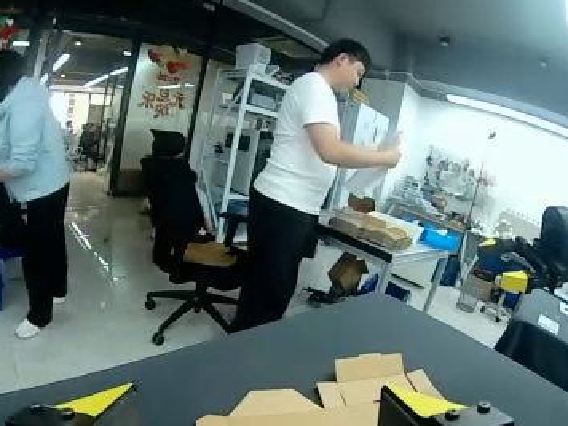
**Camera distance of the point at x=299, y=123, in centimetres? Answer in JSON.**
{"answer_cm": 131}

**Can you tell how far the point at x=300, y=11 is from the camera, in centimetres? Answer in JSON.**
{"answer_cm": 313}

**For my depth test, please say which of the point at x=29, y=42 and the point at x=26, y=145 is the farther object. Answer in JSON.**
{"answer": "point at x=29, y=42"}

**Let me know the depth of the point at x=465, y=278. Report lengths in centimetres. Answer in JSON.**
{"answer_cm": 368}

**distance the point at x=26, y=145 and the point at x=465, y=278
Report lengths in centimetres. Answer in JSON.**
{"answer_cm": 434}

